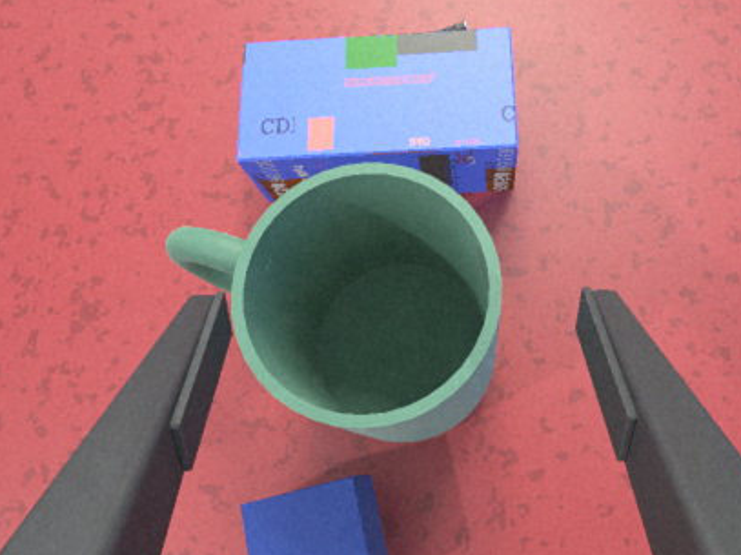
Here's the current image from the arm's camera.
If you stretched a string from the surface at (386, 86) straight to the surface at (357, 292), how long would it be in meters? 0.074
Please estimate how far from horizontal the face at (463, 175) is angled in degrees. 90
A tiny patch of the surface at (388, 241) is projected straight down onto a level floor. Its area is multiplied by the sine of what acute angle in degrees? 0
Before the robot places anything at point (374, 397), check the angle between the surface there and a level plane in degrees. 0
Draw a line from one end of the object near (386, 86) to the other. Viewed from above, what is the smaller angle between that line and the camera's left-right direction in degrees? 0
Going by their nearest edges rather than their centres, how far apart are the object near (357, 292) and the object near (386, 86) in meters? 0.025
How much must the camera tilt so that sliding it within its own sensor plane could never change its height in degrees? 18
